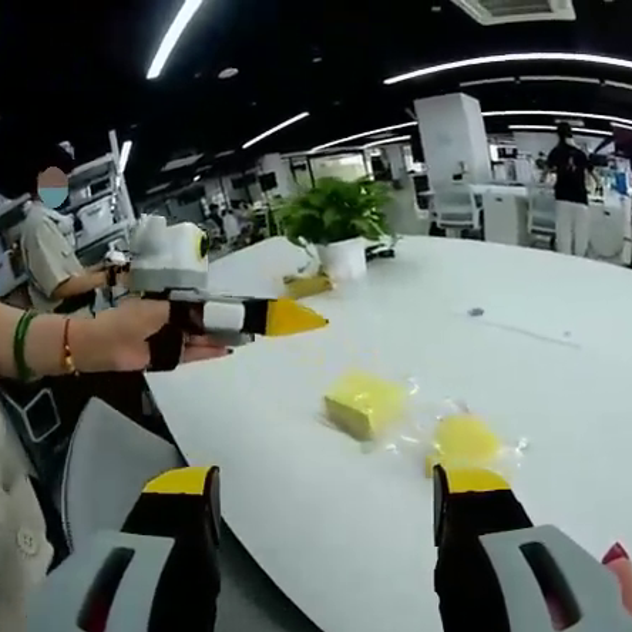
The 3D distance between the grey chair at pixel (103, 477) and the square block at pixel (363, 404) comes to 13.4 inches.
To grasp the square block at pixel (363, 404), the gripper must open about 4.2 inches.
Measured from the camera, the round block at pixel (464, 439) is 12.0 inches away.
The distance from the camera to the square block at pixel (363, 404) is 15.2 inches.
